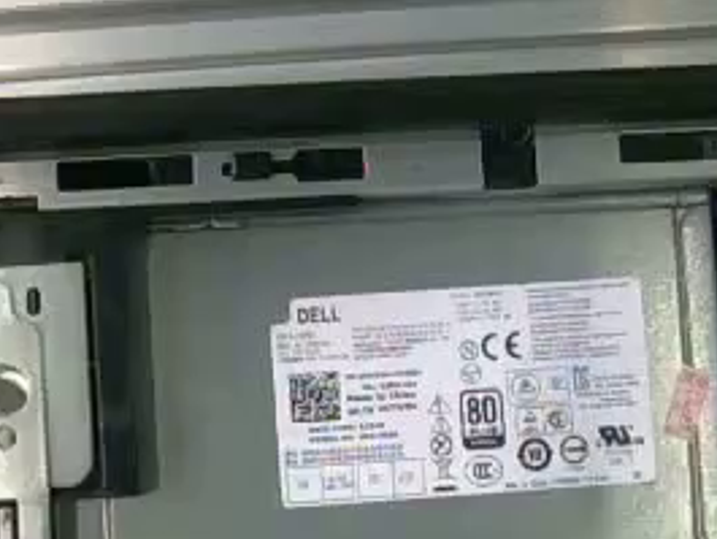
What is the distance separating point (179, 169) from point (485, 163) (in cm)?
6.0

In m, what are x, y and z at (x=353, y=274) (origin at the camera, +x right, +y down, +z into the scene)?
(-0.001, 0.001, 0.222)

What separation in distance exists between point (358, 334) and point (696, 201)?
0.249 ft

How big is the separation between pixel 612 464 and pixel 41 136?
0.132 metres

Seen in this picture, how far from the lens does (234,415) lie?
0.215m

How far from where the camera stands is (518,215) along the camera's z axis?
22.7 cm

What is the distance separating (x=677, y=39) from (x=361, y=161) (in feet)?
0.765

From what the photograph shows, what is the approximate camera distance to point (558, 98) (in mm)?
219

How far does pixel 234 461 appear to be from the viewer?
0.702 ft

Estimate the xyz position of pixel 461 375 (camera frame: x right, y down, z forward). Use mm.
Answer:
(21, 22, 222)

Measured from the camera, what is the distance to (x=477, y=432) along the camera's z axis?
0.220 metres

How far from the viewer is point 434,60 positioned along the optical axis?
1.311 ft

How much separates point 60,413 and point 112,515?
25mm

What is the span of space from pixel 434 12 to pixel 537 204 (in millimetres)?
192

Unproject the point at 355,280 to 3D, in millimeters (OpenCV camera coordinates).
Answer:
(-1, 3, 222)

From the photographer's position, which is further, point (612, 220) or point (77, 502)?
point (612, 220)

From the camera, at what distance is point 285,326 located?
0.219 m

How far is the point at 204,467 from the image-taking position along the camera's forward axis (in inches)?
8.40

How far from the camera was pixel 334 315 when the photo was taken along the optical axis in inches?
8.68
